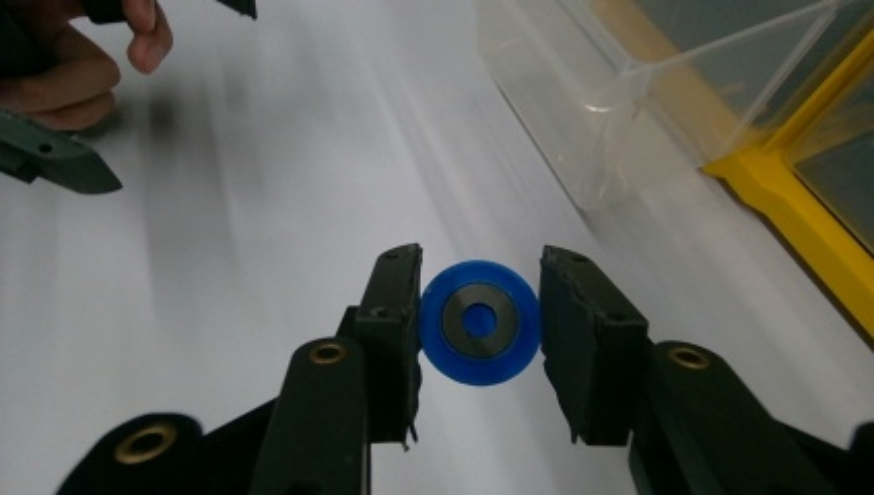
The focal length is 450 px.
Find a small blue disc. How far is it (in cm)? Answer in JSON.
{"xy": [479, 322], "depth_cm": 8.6}
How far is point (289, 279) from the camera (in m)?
0.213
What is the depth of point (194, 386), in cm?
19.2
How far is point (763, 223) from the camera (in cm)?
21.2
